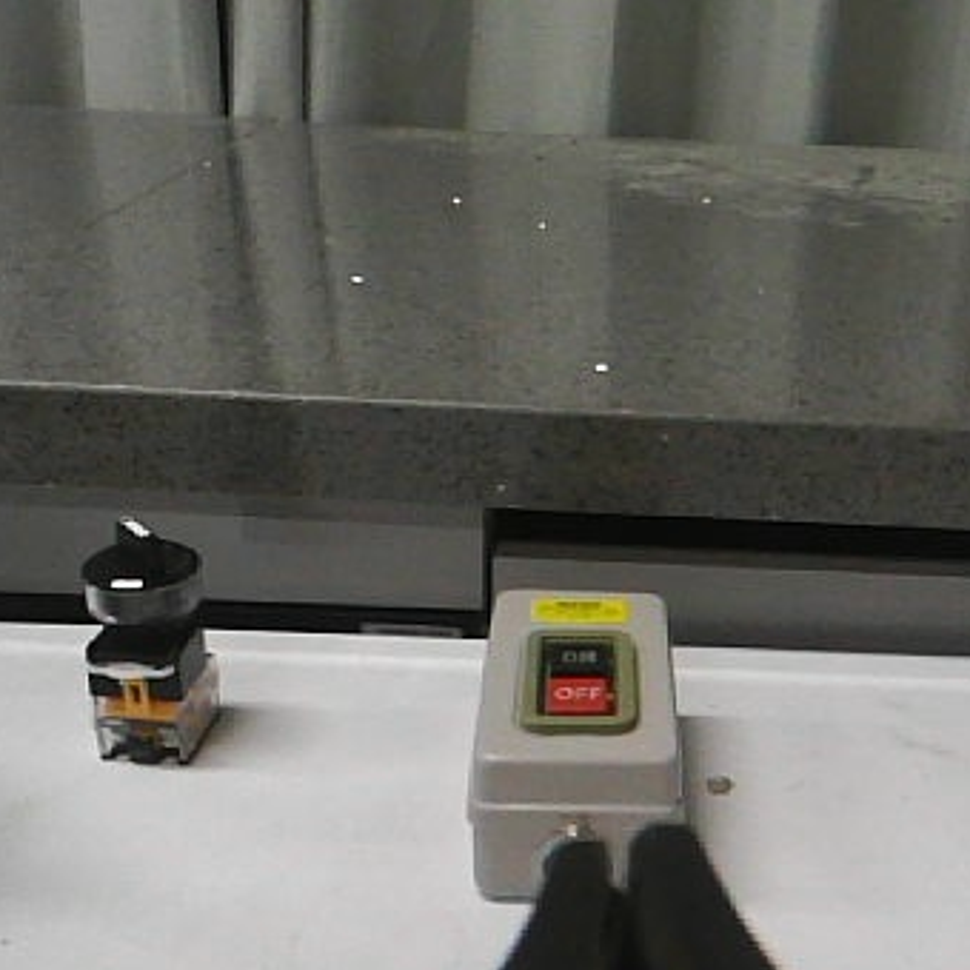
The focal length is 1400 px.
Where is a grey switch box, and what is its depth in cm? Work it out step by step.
Location: (580, 717)
Opposite edges: (477, 744), (677, 744)
Size in the image = 677 - 477 = 200 px
True size ≈ 5.5 cm
Distance = focal length × true size / size in the image = 1400 × 5.5 / 200 = 38.5 cm
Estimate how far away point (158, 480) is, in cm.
50.7
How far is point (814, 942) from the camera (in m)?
0.391
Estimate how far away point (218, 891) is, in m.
0.398
